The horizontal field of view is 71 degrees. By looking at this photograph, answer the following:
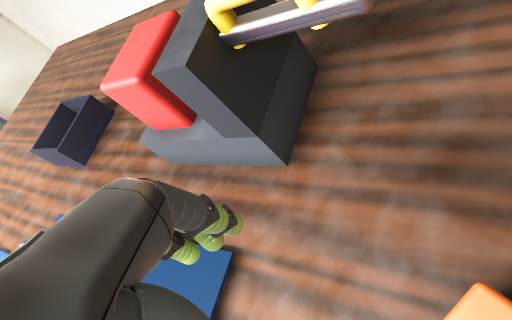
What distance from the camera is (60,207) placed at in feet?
2.416

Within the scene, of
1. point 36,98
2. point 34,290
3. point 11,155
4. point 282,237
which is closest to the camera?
point 34,290

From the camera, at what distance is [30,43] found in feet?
14.386

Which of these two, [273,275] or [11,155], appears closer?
[273,275]

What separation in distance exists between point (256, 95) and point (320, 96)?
11.7 centimetres

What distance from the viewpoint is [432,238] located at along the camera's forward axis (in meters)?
0.318

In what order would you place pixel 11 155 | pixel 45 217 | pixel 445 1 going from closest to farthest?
1. pixel 445 1
2. pixel 45 217
3. pixel 11 155

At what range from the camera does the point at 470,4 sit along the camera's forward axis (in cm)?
42.0

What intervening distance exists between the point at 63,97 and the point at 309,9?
39.17 inches

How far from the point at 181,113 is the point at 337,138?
202 mm

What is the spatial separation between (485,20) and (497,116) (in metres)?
0.130

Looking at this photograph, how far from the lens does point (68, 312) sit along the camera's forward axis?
0.242ft

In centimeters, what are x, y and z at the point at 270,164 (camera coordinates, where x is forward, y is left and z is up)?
(46.4, -1.9, -0.6)

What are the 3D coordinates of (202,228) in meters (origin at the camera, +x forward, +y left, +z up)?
(0.179, 0.027, -0.034)

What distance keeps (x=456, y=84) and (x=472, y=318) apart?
243mm

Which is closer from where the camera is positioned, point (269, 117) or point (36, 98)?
point (269, 117)

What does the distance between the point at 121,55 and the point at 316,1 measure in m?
0.299

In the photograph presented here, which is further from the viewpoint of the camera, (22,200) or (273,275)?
(22,200)

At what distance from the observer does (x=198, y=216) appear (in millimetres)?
167

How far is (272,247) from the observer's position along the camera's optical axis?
15.97 inches

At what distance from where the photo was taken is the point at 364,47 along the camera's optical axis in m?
0.481

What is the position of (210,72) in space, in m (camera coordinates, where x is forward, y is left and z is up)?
(0.347, 0.044, 0.084)

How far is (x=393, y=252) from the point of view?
1.084 feet
